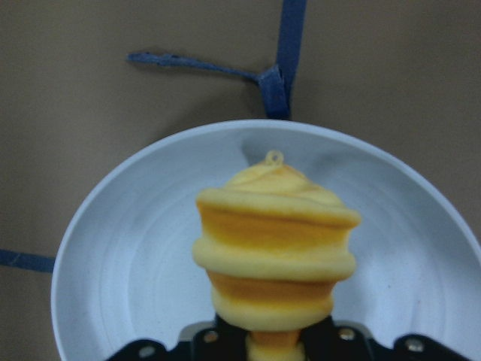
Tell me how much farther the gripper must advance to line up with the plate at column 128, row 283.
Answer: 2.5 cm
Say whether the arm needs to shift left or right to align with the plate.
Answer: Left
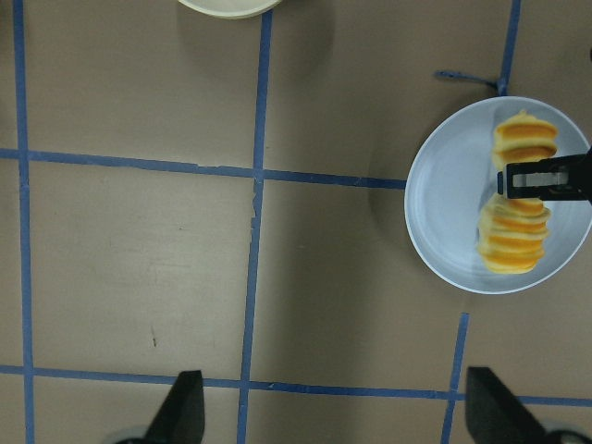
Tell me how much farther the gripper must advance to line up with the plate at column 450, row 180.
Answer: 30.5 cm
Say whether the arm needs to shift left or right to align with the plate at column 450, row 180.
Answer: Right
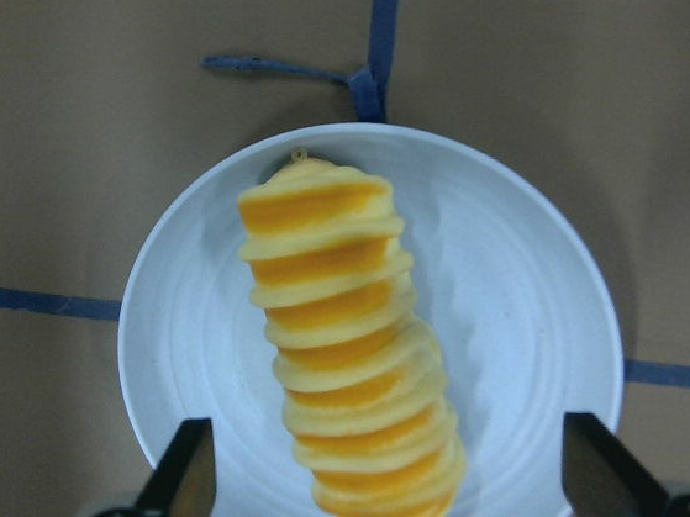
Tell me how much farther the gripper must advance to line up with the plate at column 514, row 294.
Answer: 7.7 cm
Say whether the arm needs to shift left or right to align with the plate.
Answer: Right
